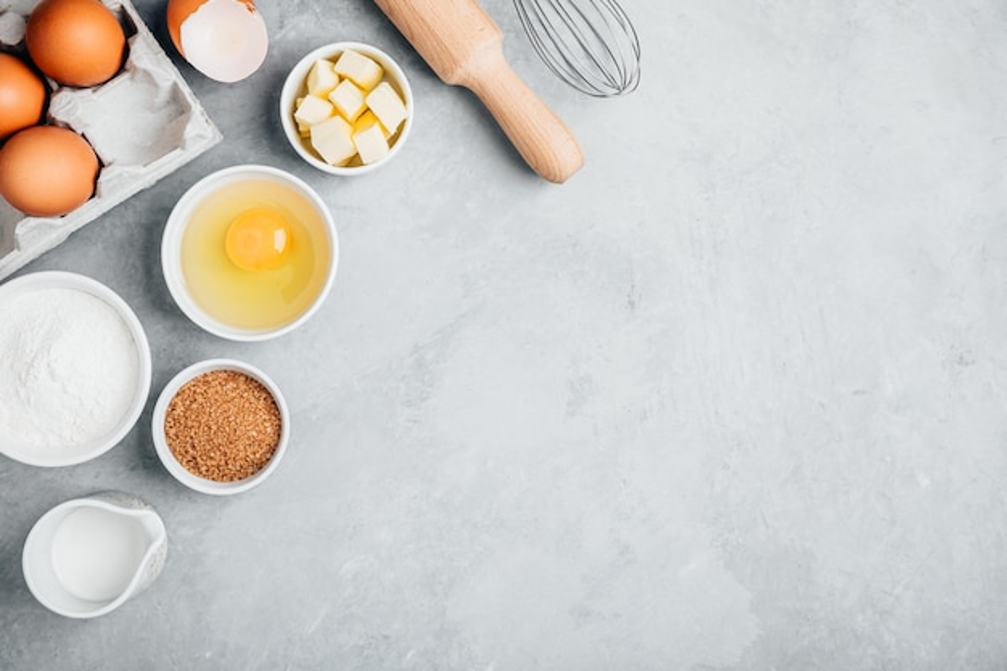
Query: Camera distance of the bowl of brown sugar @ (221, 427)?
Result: 0.693 metres
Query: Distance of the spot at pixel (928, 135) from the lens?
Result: 0.802 metres
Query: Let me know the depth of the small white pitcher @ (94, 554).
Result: 0.683 metres
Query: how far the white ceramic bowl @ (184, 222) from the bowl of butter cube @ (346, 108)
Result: 0.113 metres
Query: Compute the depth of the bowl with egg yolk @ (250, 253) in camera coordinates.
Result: 0.698 metres
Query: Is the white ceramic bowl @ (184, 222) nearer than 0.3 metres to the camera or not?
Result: no
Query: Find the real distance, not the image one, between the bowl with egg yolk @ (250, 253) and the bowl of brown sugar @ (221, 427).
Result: 0.098 metres
